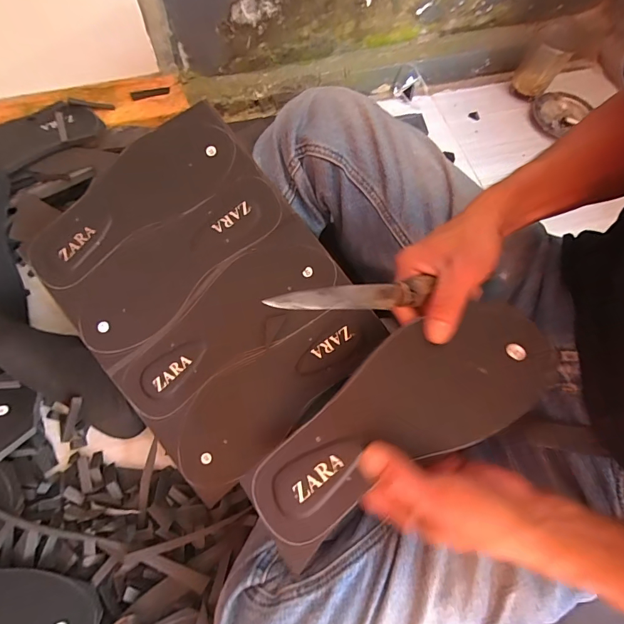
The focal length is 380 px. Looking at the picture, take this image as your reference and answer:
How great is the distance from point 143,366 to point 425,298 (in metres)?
0.29

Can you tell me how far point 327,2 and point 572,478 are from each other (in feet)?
2.25

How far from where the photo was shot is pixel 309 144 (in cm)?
39.1

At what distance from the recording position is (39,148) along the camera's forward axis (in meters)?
0.53

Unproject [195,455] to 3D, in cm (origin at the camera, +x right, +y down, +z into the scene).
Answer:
(-12.0, 14.8, 39.4)

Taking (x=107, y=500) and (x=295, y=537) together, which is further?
(x=107, y=500)

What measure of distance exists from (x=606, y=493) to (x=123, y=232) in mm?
515

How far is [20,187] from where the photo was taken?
0.53 metres

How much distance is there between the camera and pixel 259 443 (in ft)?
1.29

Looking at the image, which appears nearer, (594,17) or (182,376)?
(182,376)

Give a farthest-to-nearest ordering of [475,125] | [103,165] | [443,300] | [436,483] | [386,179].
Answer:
[475,125], [103,165], [386,179], [443,300], [436,483]

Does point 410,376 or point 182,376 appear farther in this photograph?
point 182,376

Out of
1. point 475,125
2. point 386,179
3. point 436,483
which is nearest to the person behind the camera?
point 436,483

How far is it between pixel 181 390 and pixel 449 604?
11.83 inches

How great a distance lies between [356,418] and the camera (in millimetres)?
301

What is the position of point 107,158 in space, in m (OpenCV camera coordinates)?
(-0.294, -0.221, 0.549)

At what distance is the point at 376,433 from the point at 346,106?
0.32 metres

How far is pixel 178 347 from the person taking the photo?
40.3 cm

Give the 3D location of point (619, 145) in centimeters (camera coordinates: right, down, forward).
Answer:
(24.9, -13.5, 30.9)

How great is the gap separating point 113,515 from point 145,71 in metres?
0.60

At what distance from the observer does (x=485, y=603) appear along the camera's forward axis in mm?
297

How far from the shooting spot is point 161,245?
0.41m

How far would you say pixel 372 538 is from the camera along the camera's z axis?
0.31 m
